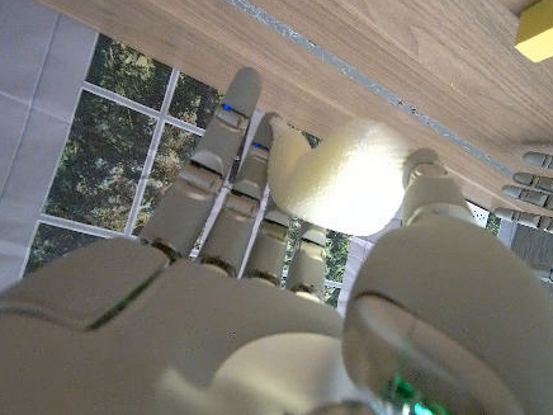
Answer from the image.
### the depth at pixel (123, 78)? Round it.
49 centimetres

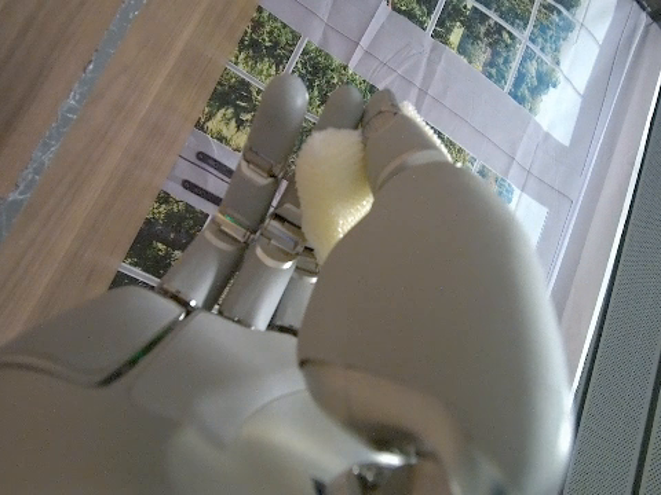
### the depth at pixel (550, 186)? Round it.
67 centimetres

